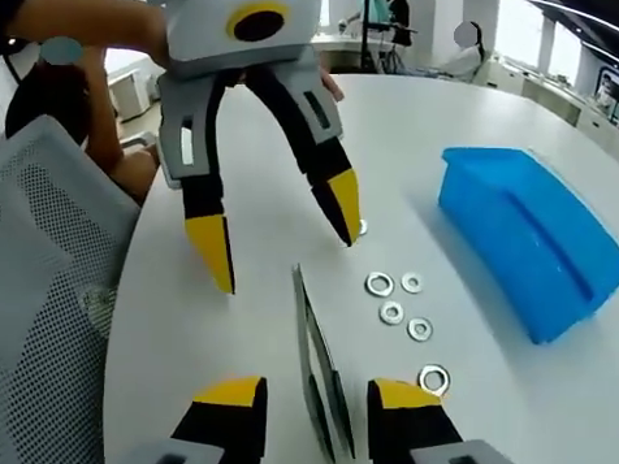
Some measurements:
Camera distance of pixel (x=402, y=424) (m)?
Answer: 0.067 meters
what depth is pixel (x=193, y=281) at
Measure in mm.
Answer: 180 millimeters
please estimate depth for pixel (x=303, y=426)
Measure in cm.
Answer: 11.1 centimeters
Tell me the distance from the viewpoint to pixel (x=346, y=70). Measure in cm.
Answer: 214.1 centimeters
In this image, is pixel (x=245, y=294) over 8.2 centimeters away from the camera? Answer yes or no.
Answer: yes
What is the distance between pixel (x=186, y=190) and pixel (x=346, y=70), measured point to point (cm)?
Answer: 249.3 centimeters
